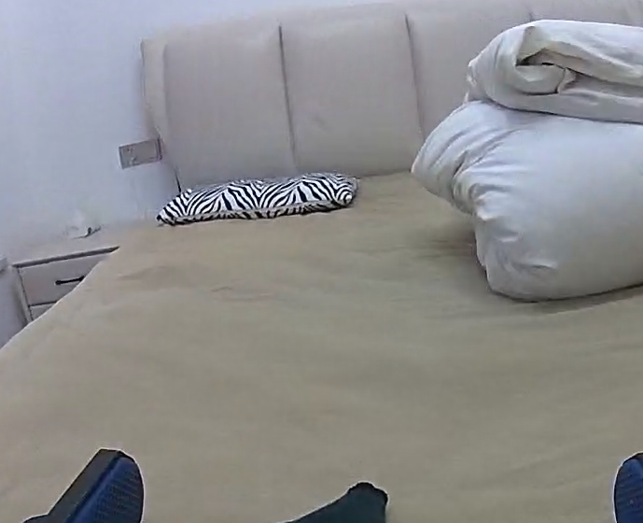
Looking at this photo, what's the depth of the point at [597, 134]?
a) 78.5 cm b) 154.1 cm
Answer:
a)
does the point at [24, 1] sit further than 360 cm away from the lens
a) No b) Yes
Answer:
a)
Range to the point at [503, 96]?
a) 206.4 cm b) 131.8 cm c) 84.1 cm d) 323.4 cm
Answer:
c)
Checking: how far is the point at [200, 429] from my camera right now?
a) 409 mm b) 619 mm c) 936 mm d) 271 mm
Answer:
b)
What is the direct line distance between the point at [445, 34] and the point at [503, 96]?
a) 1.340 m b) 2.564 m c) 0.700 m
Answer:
a)
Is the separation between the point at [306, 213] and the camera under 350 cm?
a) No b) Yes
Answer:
b)
